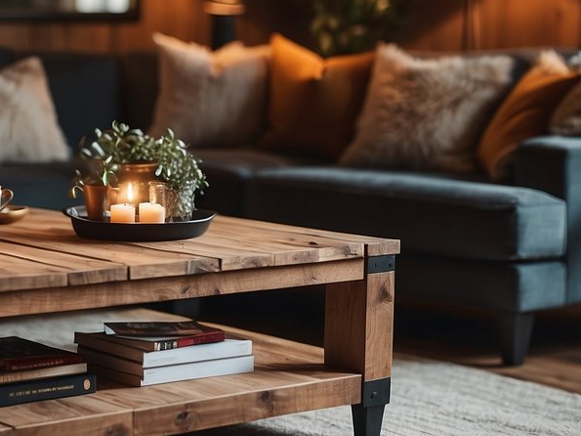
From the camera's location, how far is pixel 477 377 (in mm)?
3765

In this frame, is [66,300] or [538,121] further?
[538,121]

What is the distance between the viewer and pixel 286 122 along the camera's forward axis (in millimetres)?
5160

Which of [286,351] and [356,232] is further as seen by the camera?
[356,232]

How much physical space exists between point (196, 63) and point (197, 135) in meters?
0.28

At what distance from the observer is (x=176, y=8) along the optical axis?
6217mm

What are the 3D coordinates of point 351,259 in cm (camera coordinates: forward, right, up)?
(302, 13, -9)

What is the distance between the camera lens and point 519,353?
3950mm

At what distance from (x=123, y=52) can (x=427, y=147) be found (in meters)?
1.61

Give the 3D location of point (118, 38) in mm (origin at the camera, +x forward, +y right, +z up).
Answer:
(6017, -747, 781)

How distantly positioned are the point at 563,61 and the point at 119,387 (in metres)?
2.45

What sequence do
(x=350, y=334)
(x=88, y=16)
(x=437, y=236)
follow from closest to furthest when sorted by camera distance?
1. (x=350, y=334)
2. (x=437, y=236)
3. (x=88, y=16)

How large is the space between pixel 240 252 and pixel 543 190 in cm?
150

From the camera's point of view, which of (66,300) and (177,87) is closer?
(66,300)

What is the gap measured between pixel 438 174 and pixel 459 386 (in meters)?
1.06

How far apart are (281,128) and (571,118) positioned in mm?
1239

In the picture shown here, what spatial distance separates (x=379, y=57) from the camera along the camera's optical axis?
4.96 m

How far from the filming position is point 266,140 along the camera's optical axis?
5.21m

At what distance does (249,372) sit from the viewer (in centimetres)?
304

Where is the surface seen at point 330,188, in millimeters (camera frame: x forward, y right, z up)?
(4354, 124, 93)

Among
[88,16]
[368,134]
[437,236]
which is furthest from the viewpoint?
[88,16]

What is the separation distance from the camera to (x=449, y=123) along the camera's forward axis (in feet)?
15.2

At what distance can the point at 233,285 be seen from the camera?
9.35 ft
